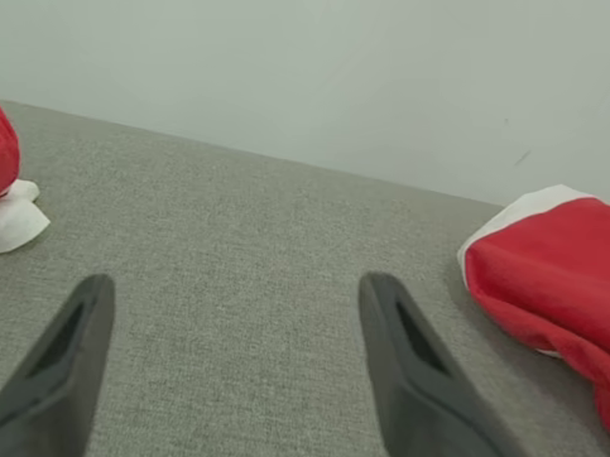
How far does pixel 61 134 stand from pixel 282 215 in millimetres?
160

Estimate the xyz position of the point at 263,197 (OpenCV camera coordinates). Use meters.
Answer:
(-0.026, -0.019, 0.369)

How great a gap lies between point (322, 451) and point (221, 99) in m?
0.433

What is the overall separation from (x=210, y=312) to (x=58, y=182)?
0.127m

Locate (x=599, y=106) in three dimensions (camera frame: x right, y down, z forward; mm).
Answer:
(277, -117, 625)

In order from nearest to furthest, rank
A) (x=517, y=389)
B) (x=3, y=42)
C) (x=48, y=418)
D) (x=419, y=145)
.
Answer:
1. (x=48, y=418)
2. (x=517, y=389)
3. (x=3, y=42)
4. (x=419, y=145)

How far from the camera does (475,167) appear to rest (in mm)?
643

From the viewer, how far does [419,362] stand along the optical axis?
0.275ft

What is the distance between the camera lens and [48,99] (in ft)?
1.884

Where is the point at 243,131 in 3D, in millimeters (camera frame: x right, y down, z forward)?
(-62, -95, 605)

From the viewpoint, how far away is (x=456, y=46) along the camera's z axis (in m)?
0.587

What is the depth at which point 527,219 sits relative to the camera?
13.06 inches

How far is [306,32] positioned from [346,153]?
0.125m

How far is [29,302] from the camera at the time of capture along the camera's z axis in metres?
0.236

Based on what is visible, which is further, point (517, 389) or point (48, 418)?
point (517, 389)

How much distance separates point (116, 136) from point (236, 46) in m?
0.199

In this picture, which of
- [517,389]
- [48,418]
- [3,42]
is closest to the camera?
[48,418]

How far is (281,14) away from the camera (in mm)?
560

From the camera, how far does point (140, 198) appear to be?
1.071 ft

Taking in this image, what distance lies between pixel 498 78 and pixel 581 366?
1.316ft

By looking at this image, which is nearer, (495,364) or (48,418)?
(48,418)

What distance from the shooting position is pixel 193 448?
0.201 m

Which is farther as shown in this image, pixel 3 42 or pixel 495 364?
pixel 3 42
